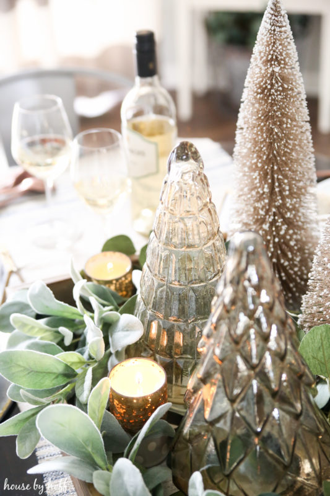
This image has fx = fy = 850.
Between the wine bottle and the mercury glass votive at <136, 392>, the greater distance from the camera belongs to the wine bottle.
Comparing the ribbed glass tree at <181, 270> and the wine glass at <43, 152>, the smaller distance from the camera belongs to the ribbed glass tree.
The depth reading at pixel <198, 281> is 798 mm.
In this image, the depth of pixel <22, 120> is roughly 1241 mm.
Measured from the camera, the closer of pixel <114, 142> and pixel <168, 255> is pixel <168, 255>.
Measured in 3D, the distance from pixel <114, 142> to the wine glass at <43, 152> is 173 mm.
